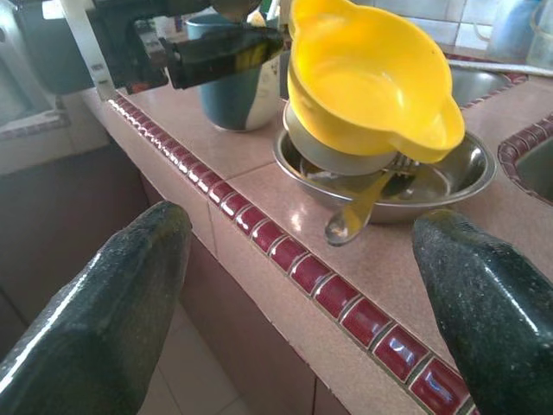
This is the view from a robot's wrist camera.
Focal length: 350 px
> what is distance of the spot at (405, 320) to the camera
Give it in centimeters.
15.9 cm.
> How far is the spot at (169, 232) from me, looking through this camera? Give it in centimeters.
8.4 cm.
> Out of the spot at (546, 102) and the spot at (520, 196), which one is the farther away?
The spot at (546, 102).
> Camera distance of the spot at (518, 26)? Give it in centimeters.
49.6 cm.
